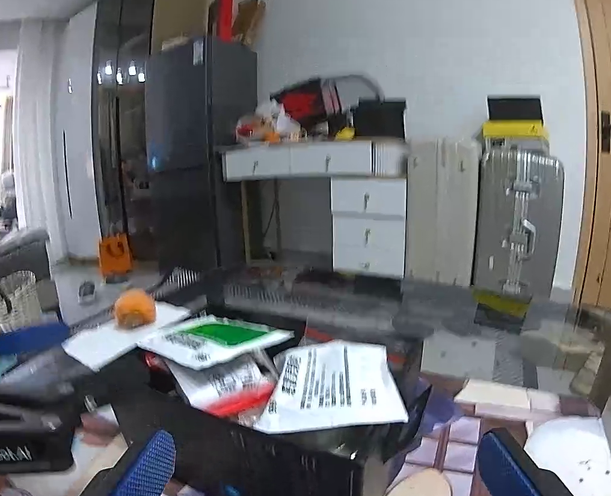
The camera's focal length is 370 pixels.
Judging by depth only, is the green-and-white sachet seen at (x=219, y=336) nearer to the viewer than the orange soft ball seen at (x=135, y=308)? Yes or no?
Yes
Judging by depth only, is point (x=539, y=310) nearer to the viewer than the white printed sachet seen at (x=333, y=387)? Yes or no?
No
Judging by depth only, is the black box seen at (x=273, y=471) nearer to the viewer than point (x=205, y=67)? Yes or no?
Yes
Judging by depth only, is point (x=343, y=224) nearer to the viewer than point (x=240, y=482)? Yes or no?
No
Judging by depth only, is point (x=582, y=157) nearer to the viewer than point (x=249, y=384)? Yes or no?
No
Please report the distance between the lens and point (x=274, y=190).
Depth: 88.9 in.
